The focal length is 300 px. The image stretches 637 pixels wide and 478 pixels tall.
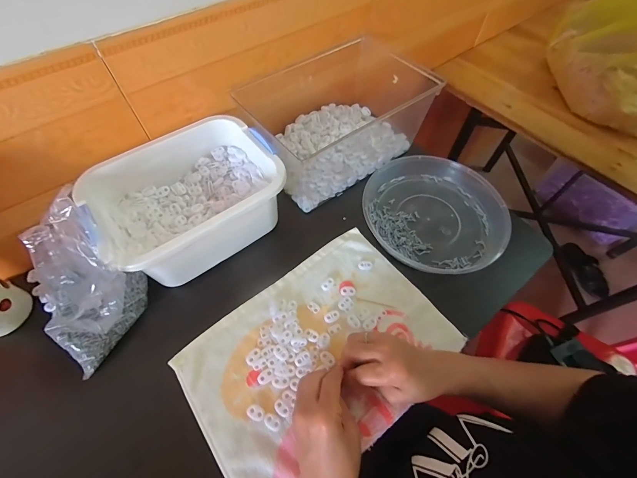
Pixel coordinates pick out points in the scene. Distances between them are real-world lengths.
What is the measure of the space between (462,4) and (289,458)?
3.524 ft

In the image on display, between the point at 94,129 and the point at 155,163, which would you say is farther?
the point at 155,163

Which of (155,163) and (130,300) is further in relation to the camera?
(155,163)

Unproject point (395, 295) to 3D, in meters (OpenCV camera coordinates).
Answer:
(0.116, 0.084, 0.442)

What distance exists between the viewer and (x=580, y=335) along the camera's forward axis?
28.35 inches

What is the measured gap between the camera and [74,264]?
360mm

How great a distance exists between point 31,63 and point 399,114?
0.565 m

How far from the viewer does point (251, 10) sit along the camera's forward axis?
0.416 m

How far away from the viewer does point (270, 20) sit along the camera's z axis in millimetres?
440

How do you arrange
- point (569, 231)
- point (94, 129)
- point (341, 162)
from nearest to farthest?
point (94, 129) < point (341, 162) < point (569, 231)

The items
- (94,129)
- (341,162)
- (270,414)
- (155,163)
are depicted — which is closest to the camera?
(270,414)

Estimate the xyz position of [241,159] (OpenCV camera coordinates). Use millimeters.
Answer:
(-127, -132, 491)

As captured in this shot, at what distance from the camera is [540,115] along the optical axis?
0.705m

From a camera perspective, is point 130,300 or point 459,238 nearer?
point 130,300

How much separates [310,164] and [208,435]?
44.2cm

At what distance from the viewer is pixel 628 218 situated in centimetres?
133.1

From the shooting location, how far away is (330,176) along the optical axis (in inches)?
21.05

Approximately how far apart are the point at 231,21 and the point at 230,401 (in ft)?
1.655

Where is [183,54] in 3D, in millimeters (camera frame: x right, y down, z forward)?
(-182, -250, 400)

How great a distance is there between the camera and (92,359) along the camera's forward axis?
0.383m

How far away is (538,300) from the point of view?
3.974 ft

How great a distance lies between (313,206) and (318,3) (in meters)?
0.325

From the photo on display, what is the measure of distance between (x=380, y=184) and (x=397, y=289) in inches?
7.97
